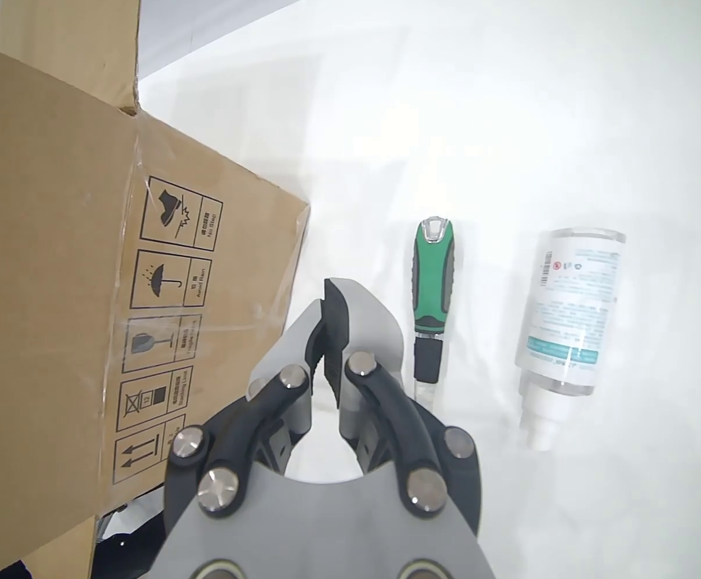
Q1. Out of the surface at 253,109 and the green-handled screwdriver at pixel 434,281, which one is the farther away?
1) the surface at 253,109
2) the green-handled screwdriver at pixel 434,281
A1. 1

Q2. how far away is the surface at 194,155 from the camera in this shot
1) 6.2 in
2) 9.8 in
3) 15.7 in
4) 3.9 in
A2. 1

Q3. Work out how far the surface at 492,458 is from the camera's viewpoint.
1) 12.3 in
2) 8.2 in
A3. 2

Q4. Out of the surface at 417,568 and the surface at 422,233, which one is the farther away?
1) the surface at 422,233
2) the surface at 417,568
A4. 1

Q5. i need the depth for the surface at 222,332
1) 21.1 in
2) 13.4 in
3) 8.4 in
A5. 3

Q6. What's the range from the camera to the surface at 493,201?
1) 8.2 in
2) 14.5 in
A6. 1

